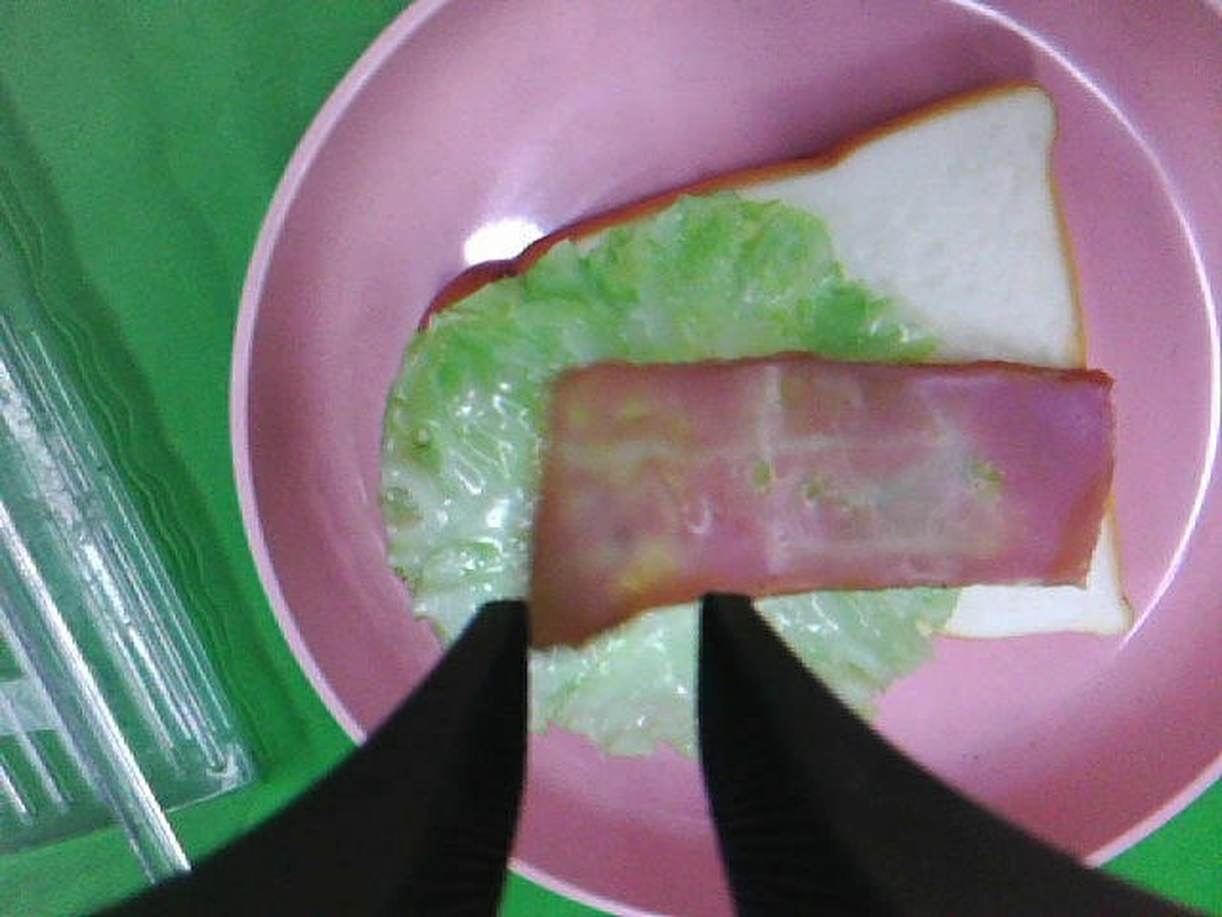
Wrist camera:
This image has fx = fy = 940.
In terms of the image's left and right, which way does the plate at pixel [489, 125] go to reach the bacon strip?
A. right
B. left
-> A. right
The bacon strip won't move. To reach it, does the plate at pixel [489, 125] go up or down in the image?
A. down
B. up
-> A. down
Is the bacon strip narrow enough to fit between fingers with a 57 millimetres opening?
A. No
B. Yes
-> B. Yes
